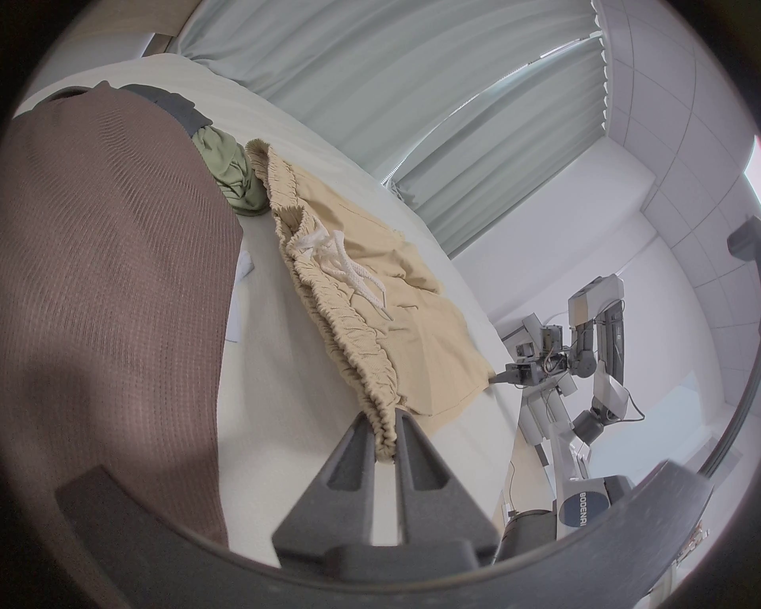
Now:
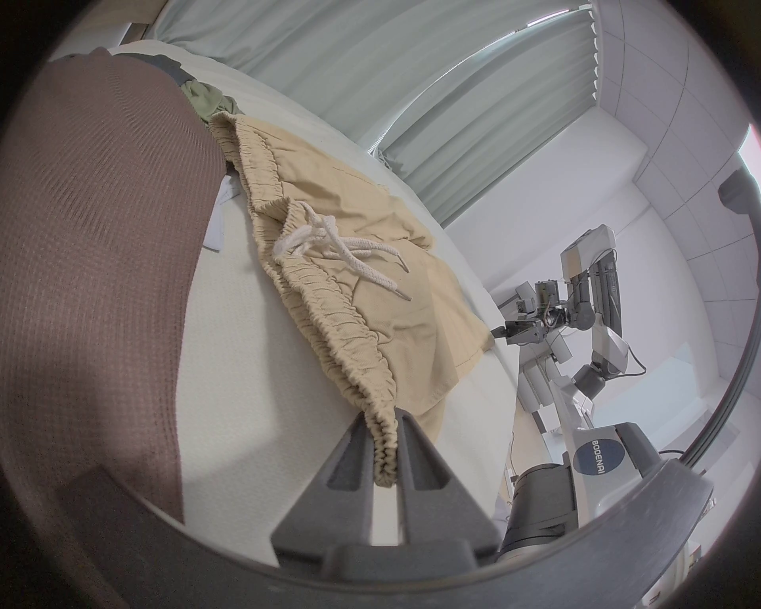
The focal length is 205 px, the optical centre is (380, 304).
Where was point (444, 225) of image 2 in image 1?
[452, 256]
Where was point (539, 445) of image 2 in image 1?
[539, 479]
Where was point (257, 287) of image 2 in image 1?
[273, 378]
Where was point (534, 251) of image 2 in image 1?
[542, 283]
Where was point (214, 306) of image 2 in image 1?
[237, 402]
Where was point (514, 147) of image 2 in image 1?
[525, 180]
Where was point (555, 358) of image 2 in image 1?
[560, 391]
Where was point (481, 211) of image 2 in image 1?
[490, 242]
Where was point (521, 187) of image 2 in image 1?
[530, 219]
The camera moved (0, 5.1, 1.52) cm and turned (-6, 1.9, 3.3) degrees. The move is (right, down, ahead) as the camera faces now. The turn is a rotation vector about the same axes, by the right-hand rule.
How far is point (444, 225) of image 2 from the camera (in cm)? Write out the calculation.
Same point in image 1: (452, 256)
Lens distortion: small
Corrected for the turn = (452, 256) rotated by (6, -1.9, -3.3) degrees = (443, 229)
Parallax in y = 229 − 225 = 4 px, too small to triangulate
Estimated depth ≈ 218.5 cm
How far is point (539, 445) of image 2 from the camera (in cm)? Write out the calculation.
Same point in image 1: (539, 479)
Lens distortion: too large to triangulate
Estimated depth ≈ 177.8 cm
